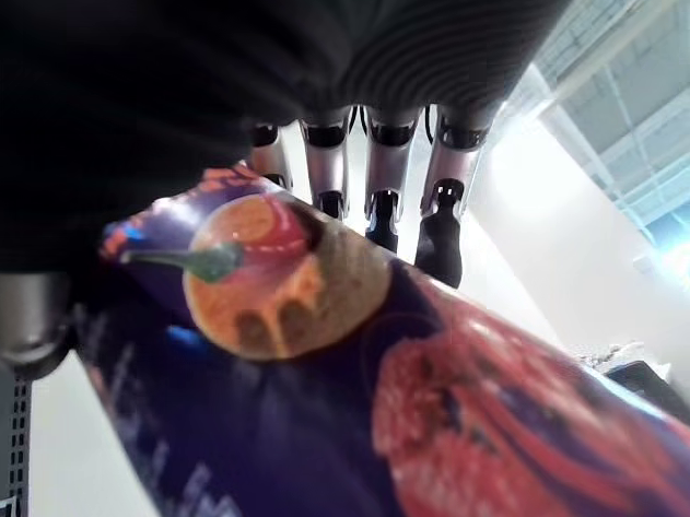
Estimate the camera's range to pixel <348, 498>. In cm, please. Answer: 6.2
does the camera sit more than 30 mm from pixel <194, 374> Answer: yep
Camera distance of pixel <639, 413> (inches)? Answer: 2.7
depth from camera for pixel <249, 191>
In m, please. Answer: 0.107
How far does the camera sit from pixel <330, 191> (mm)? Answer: 145
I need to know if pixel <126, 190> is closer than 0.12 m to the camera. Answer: yep
